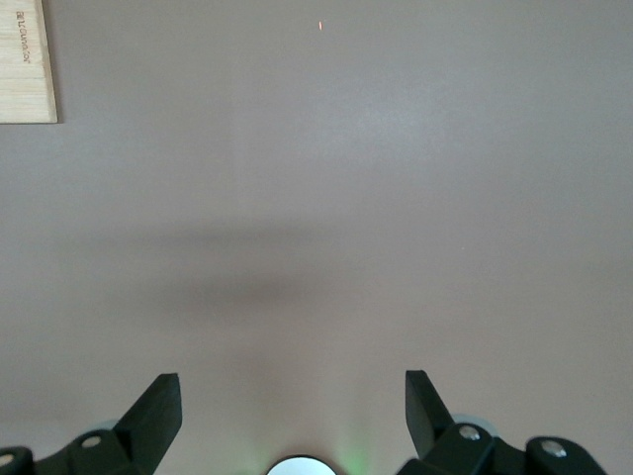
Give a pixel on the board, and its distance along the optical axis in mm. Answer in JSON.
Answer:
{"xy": [28, 59], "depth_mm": 570}

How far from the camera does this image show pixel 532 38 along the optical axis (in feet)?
1.862

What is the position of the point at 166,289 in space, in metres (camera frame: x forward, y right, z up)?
(0.649, -0.259, -0.086)

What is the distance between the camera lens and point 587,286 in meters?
0.638

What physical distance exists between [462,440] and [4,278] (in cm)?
79.7

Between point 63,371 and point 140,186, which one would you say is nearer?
point 140,186

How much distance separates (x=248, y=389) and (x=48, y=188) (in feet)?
1.565

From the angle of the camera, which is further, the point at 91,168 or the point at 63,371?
the point at 63,371

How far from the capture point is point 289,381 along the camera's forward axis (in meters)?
0.678

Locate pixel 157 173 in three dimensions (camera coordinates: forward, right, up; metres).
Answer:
(0.614, -0.259, 0.105)

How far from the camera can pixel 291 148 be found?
23.75 inches

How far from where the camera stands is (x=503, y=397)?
0.678m

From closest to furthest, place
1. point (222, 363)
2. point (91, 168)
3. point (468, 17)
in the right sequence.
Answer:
1. point (468, 17)
2. point (91, 168)
3. point (222, 363)

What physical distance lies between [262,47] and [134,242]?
375mm

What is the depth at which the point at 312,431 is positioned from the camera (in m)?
0.696

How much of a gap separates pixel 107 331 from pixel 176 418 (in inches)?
24.24

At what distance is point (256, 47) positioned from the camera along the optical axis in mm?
576

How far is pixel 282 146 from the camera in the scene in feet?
1.978
